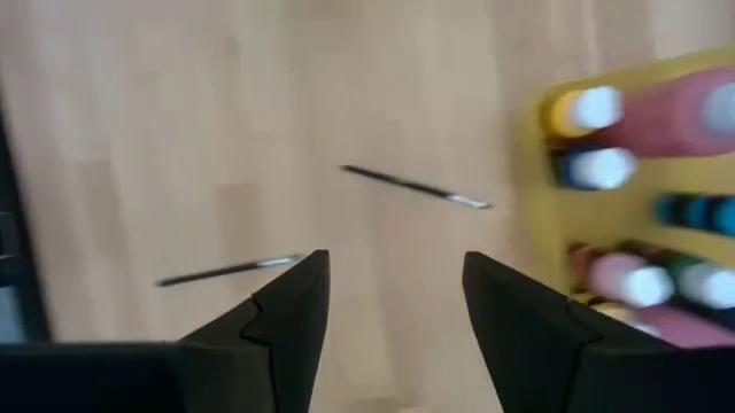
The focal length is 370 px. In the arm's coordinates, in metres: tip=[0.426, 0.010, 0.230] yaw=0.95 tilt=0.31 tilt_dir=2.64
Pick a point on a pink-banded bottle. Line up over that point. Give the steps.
Pink-banded bottle: at (678, 122)
Spot straight below the gripper: (387, 209)
Offset right in the image ≈ 0.160 m
Offset up in the image ≈ 0.059 m
Image right, in the arm's axes = (cos(yaw), sin(yaw)) = (cos(0.95), sin(0.95)) = (0.582, 0.813)
Image up, in the arm's axes = (-sin(yaw), cos(yaw)) = (-0.813, 0.582)
Move = offset right × image right + offset up × image up = 0.160 × (0.582, 0.813) + 0.059 × (-0.813, 0.582) = (0.045, 0.164) m
New position = tip + move = (0.426, 0.010) + (0.045, 0.164) = (0.471, 0.174) m
Distance to move = √(0.045² + 0.164²) = 0.170 m
Lined up before the move (within 0.02 m)? 0.170 ≥ 0.02, so no
